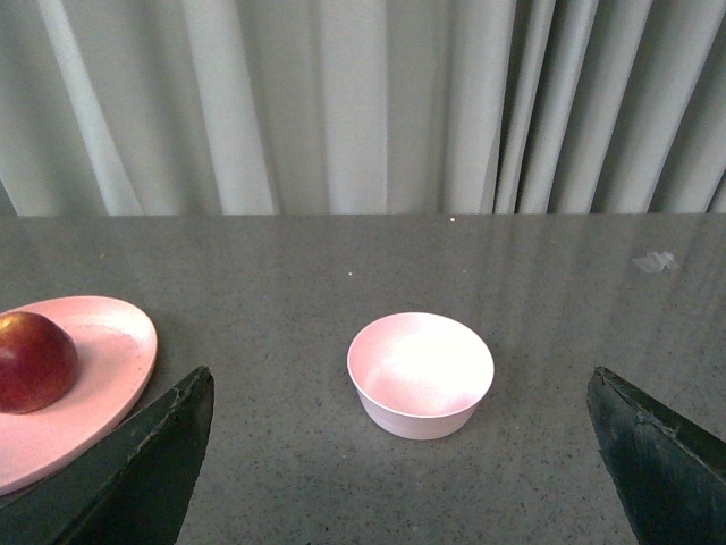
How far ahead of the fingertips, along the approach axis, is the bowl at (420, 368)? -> About 10.1 inches.
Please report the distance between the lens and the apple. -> About 14.6 inches.
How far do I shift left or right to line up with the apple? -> 11.0 inches to the left.
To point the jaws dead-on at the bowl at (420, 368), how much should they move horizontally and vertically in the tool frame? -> 1.8 inches to the right and 8.8 inches down.
